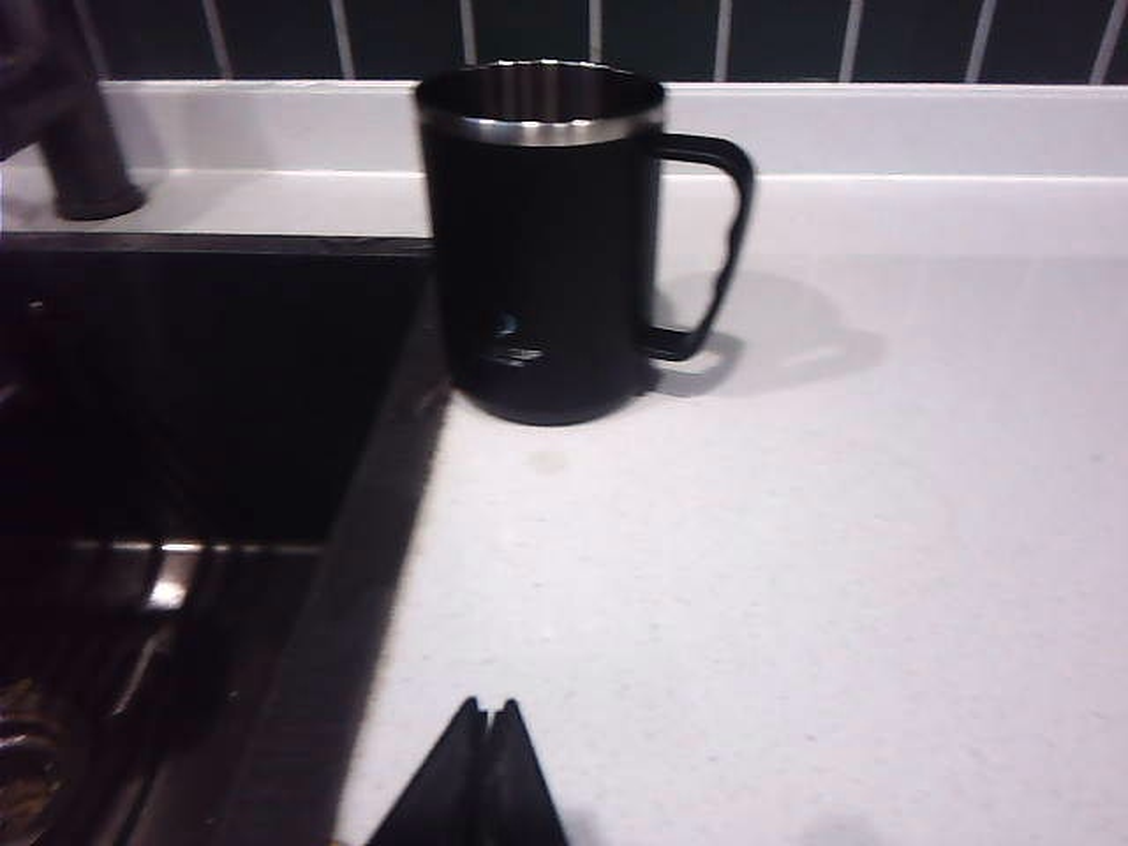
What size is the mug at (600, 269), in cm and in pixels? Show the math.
Real size ≈ 12.9 cm
Opposite edges: (576, 62), (616, 407)
Size in pixels = √((616 - 576)² + (407 - 62)²) = 347 px
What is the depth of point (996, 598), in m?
0.23
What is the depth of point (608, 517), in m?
0.26
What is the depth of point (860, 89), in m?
0.49
